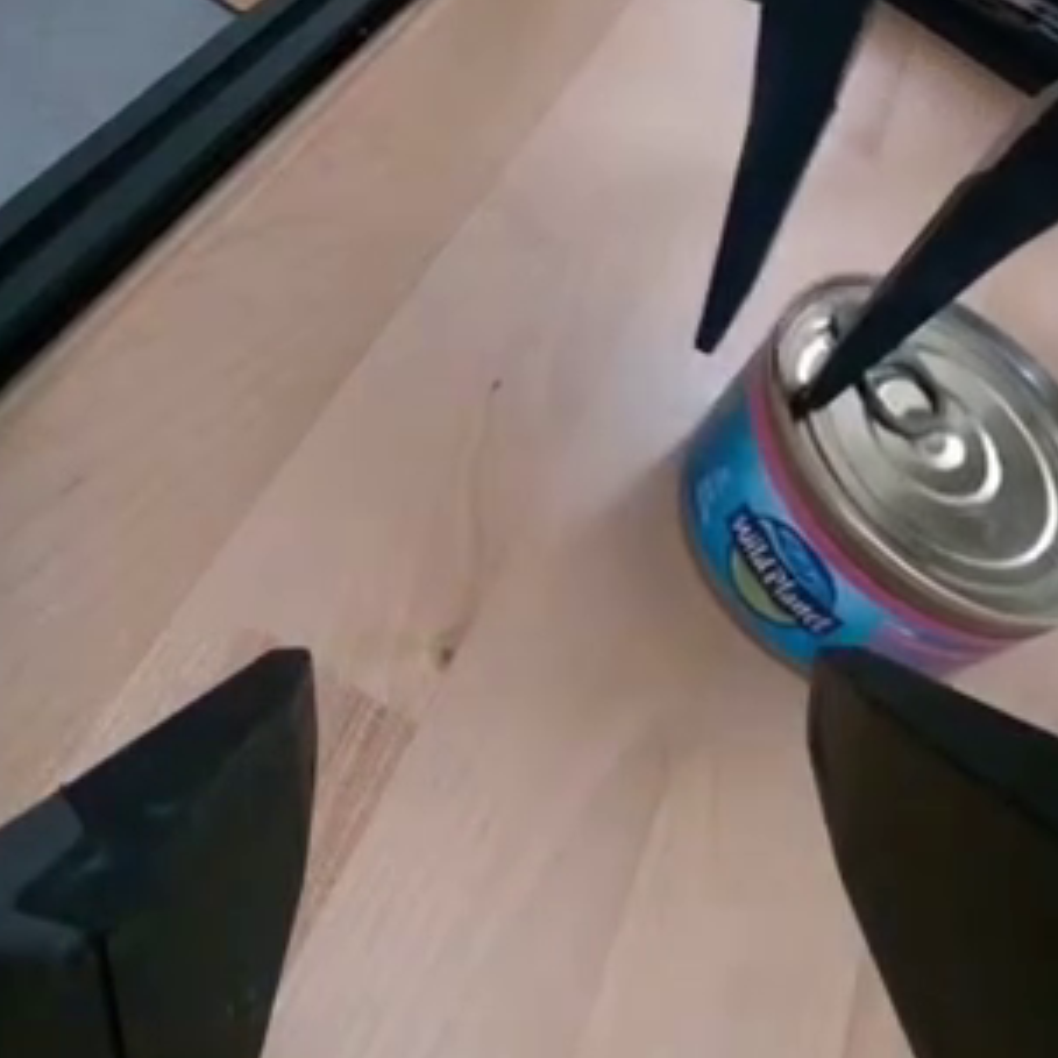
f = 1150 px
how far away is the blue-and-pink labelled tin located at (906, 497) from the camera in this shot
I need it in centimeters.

Roughly 21.7 cm

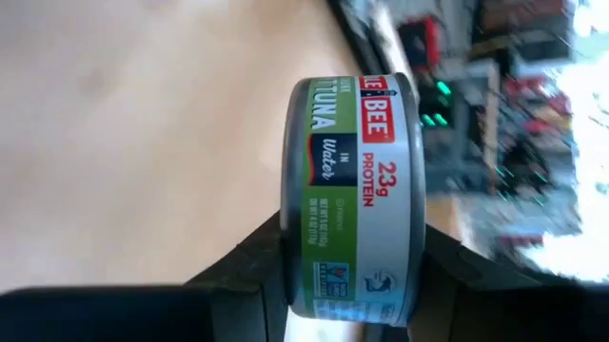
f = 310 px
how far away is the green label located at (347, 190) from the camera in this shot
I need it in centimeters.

Roughly 7.6 cm

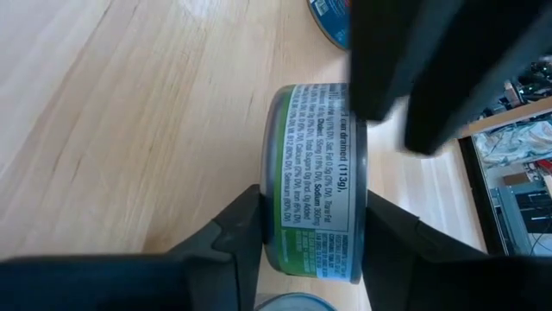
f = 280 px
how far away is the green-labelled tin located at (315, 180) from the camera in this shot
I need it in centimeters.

Roughly 8.9 cm

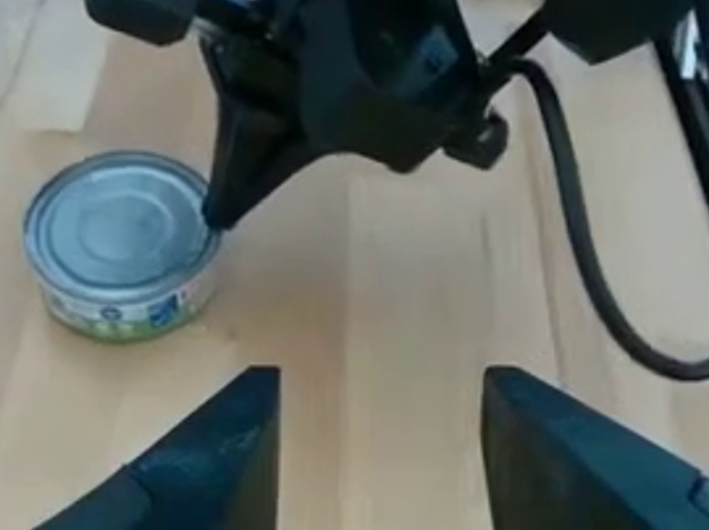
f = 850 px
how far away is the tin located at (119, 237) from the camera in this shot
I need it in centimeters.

Roughly 36.3 cm

